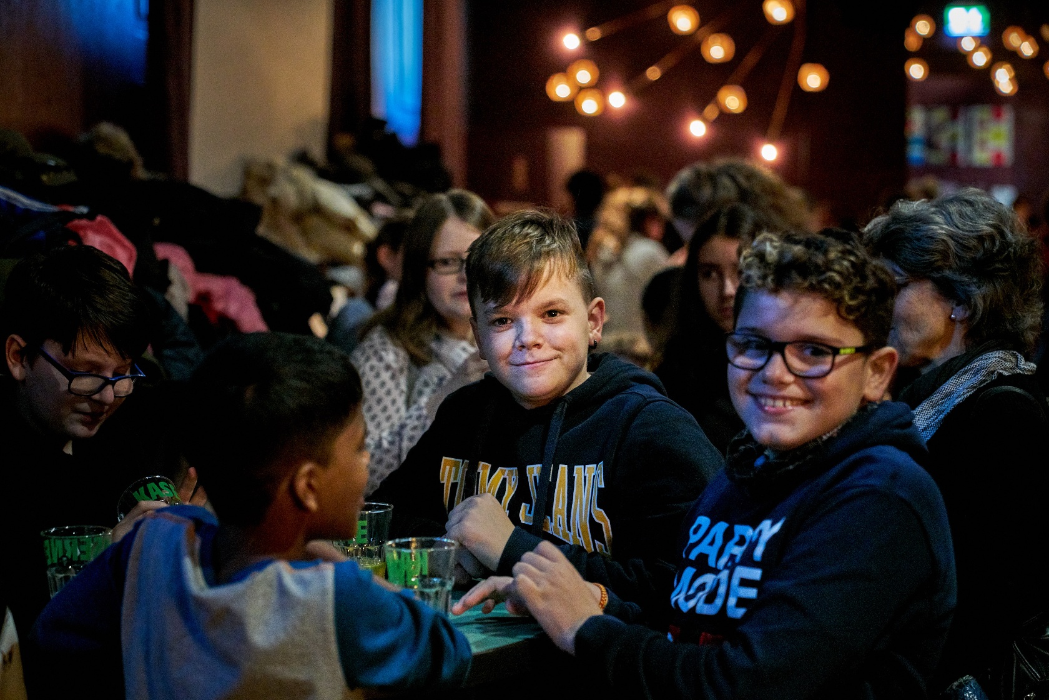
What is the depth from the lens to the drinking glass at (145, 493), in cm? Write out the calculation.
Opposite edges: (116, 507), (176, 489)
True size across the view ≈ 12.5 cm
Size in the image = sqrt((176 - 116)^2 + (507 - 489)^2) = 63 px
Focal length ≈ 1080 px
Distance from the camera = focal length * true size / size in the image = 1080 * 12.5 / 63 = 214.3 cm
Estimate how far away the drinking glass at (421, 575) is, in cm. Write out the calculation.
Opposite edges: (444, 538), (444, 615)
True size across the view ≈ 13.9 cm
Size in the image = 615 - 538 = 77 px
Distance from the camera = focal length * true size / size in the image = 1080 * 13.9 / 77 = 195.0 cm
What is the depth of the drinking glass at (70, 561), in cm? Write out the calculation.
Opposite edges: (51, 527), (51, 598)
True size across the view ≈ 12.6 cm
Size in the image = 598 - 527 = 71 px
Distance from the camera = focal length * true size / size in the image = 1080 * 12.6 / 71 = 191.7 cm
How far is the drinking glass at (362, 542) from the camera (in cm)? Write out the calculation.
Opposite edges: (375, 502), (375, 575)
True size across the view ≈ 14.7 cm
Size in the image = 575 - 502 = 73 px
Distance from the camera = focal length * true size / size in the image = 1080 * 14.7 / 73 = 217.5 cm
